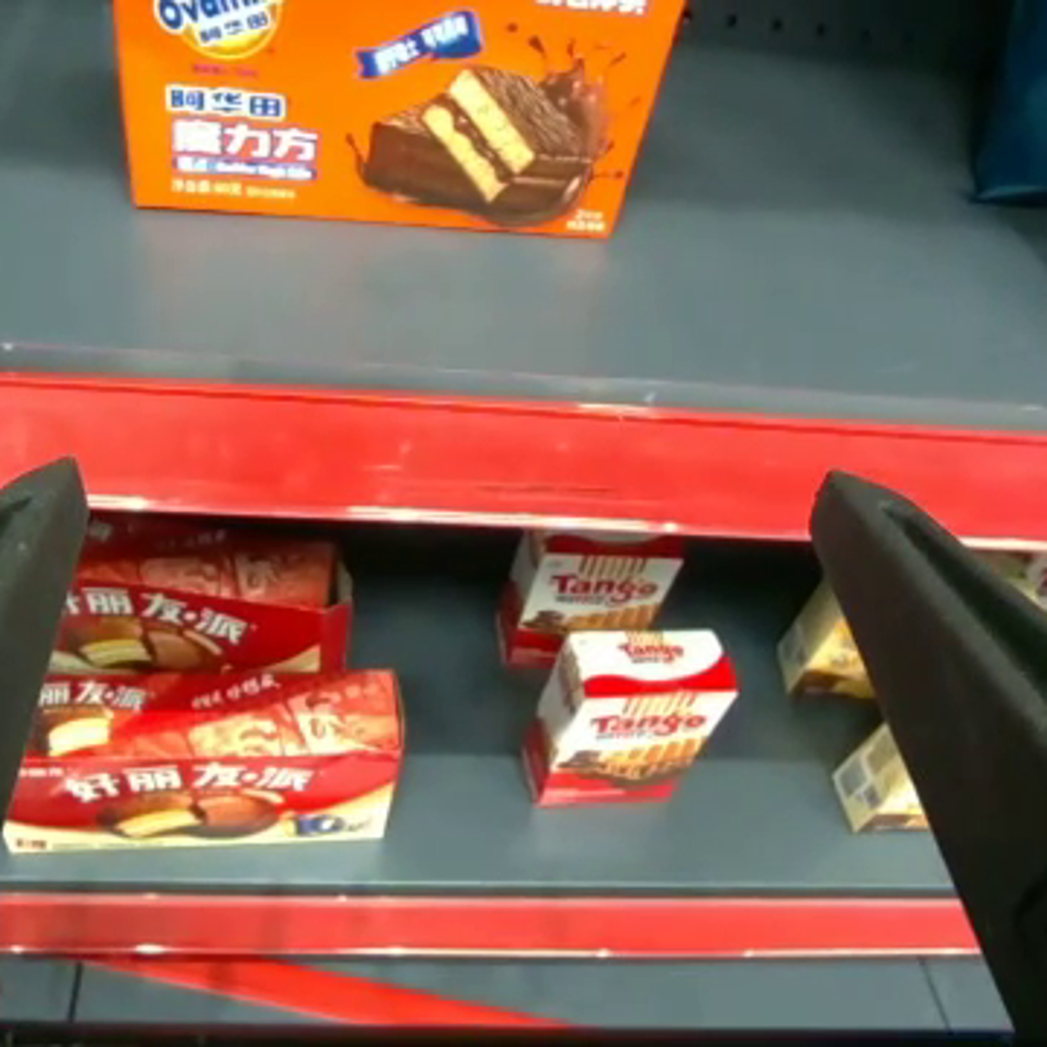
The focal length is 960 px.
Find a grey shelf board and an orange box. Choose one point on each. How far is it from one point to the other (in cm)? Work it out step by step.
Grey shelf board: pixel (804, 289), depth ≈ 35.1 cm
Orange box: pixel (446, 114), depth ≈ 32.4 cm
Offset across the image ≈ 14.4 cm
Depth offset = 35.1 - 32.4 = 2.7 cm
Straight-line distance = √(offset across the image² + depth offset²) = √(14.4² + 2.7²) = 14.7 cm
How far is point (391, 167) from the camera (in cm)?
33.6
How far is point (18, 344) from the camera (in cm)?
28.4
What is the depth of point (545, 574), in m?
0.653
